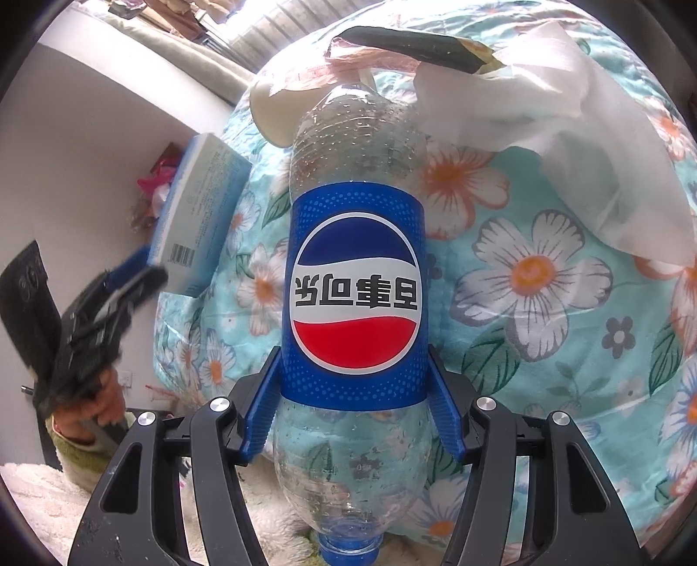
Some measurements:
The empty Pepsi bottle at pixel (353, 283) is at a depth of 3.6 inches.
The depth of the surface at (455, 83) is 4.2 inches.
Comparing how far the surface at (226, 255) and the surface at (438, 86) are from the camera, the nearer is the surface at (438, 86).
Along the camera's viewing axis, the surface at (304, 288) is 3.8 inches out.
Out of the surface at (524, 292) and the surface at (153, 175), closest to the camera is the surface at (524, 292).
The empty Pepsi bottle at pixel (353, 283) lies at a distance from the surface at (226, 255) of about 8.0 inches.
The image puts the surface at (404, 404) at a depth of 3.5 inches.
